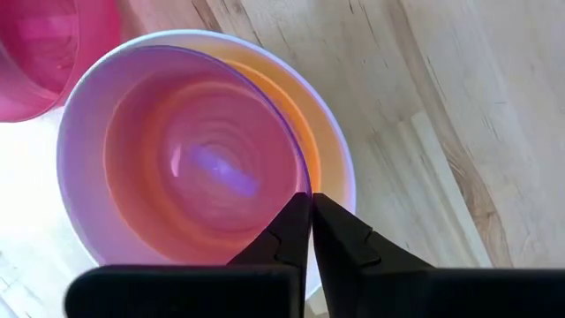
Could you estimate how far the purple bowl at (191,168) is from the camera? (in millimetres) 163 mm
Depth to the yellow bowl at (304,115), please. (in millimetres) 151 mm
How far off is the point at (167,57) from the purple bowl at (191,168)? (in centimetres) 6.0 cm
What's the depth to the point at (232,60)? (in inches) 5.8 in
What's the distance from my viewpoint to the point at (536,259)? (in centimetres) 19.5 cm
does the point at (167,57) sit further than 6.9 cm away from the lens yep
